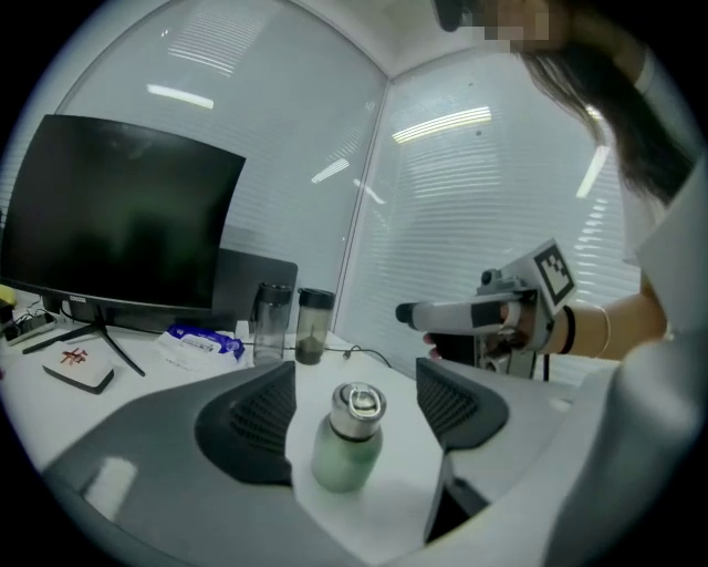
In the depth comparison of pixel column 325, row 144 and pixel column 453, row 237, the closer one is pixel column 453, row 237.
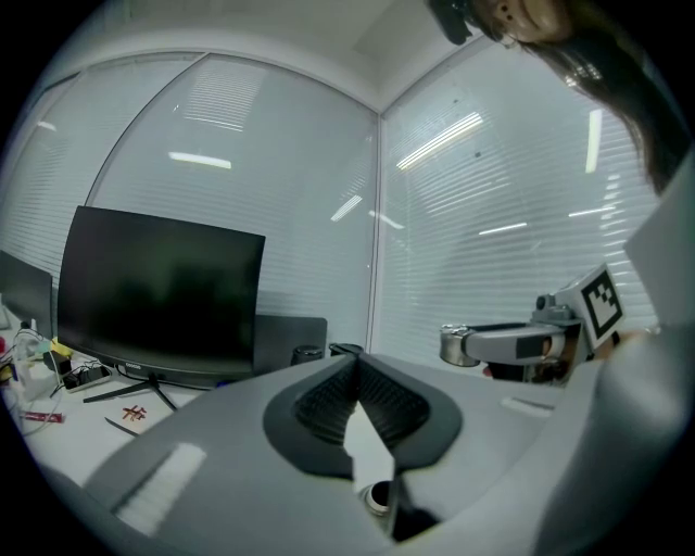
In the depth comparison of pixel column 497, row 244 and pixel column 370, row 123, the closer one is pixel column 497, row 244.
